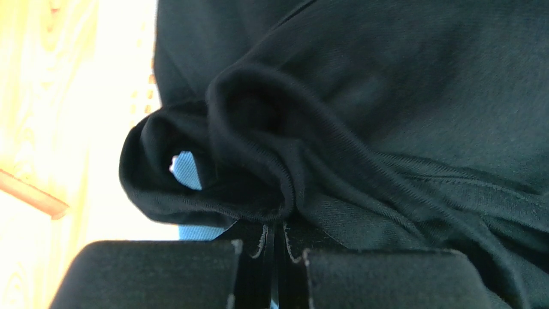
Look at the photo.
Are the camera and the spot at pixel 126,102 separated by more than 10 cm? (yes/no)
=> yes
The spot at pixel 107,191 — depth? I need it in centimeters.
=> About 30 cm from the camera.
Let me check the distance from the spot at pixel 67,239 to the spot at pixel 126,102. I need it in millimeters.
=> About 182 mm apart.
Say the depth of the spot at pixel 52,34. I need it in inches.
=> About 10 in from the camera.
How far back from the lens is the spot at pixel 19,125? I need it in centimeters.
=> 29 cm or so.
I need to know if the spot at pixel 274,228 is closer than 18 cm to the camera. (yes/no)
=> yes
